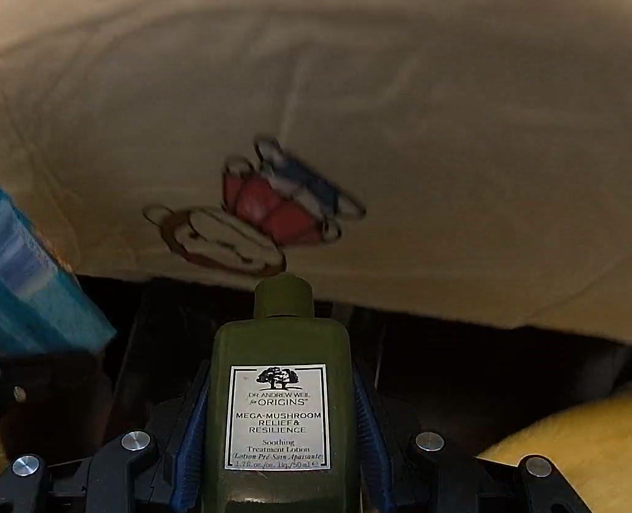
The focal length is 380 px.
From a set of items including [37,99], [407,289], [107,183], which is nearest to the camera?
[37,99]

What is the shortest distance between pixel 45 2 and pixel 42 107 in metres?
0.046

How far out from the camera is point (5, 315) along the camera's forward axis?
96 mm

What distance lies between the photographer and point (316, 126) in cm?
11.5

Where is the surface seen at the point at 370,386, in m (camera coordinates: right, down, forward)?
(0.016, 0.037, 0.103)

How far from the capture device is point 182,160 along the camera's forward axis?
138mm

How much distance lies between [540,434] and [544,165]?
29.0 cm

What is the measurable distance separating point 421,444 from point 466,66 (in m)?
0.095

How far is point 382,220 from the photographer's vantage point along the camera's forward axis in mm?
148

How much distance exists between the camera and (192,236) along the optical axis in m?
0.189

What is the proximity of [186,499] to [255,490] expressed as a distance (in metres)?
0.016

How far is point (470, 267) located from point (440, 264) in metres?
0.014

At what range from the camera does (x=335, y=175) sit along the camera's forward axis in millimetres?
133

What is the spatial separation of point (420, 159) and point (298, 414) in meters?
0.086

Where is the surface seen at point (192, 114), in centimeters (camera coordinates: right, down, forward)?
(-4.1, -4.9, 11.8)

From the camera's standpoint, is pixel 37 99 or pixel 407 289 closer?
pixel 37 99

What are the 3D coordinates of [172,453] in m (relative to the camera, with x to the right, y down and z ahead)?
(-0.032, 0.044, 0.072)

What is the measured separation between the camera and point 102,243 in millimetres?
212

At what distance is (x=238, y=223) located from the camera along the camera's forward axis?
16.9 cm

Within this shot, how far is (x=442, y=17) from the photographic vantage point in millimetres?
79

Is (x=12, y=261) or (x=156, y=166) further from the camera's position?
(x=156, y=166)

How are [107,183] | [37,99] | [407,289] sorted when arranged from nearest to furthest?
[37,99] < [107,183] < [407,289]

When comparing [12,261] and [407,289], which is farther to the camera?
[407,289]
